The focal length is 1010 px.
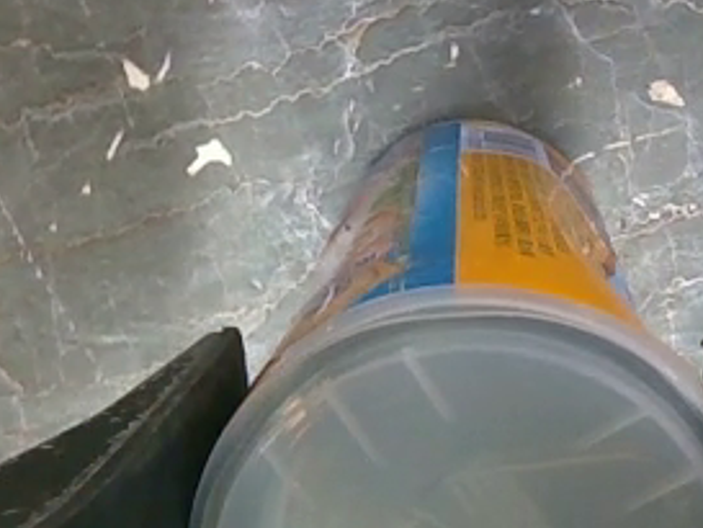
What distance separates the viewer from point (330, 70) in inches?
9.51

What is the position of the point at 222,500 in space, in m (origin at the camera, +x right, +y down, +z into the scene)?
(-0.013, 0.025, 0.107)

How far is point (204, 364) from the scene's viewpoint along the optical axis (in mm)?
132

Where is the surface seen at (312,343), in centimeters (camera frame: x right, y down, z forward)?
(-0.4, 0.8, 10.6)

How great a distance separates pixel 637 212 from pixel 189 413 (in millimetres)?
158

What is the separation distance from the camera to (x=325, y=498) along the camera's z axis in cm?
10.4

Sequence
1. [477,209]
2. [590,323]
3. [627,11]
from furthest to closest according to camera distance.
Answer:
[627,11] → [477,209] → [590,323]

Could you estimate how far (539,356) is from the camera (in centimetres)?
9.8

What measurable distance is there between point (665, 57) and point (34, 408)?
0.592 feet

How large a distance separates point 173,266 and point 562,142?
0.329 ft

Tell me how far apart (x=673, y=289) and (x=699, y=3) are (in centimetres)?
7.1

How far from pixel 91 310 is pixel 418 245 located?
14.9cm

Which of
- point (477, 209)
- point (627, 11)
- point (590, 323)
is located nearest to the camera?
point (590, 323)

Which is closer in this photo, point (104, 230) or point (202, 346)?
point (202, 346)

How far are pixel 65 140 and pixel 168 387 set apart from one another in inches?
5.58

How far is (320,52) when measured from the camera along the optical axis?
0.241m

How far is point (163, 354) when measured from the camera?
262mm

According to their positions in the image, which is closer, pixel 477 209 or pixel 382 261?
pixel 382 261

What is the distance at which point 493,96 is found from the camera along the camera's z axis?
0.240 metres

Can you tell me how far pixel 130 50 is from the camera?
0.244 m

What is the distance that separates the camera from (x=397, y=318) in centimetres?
10.2

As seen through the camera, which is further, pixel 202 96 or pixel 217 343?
pixel 202 96

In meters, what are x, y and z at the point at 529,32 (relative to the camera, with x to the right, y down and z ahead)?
(0.042, -0.055, 0.235)
